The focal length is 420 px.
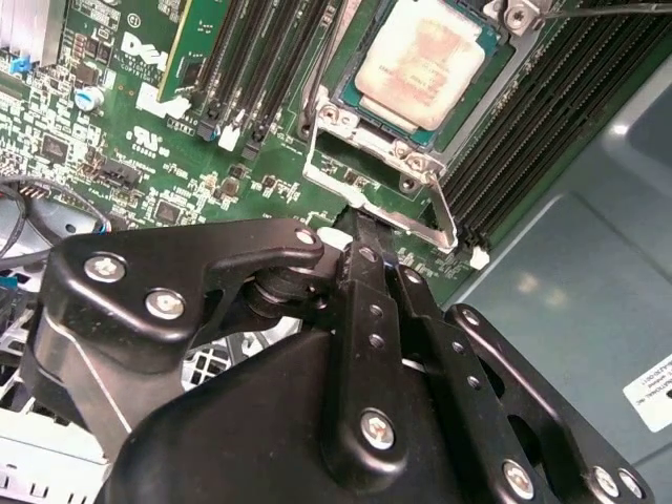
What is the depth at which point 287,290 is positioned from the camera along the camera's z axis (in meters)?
0.11

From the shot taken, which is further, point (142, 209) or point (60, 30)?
point (142, 209)

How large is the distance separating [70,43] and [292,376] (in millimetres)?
180

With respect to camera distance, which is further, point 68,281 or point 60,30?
point 60,30

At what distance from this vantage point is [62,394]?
0.240 feet

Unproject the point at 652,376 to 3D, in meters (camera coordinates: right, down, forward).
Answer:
(0.101, 0.040, 0.131)

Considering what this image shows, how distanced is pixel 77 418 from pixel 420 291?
0.298 feet

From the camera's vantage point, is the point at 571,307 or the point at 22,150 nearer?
the point at 571,307

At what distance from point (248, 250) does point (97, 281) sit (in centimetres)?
3.6

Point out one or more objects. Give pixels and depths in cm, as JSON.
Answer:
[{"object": "cpu cover", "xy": [369, 135], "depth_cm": 18.8}]

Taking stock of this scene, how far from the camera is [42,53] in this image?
0.17 m

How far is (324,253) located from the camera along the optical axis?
0.412 ft

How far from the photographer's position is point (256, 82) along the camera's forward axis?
7.03 inches

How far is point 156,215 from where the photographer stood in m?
0.22

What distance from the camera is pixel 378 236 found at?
0.15 metres

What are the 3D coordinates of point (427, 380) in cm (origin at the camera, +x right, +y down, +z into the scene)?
(2.0, 2.8, 8.9)

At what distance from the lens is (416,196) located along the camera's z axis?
0.21 m

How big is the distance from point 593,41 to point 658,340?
0.398 feet
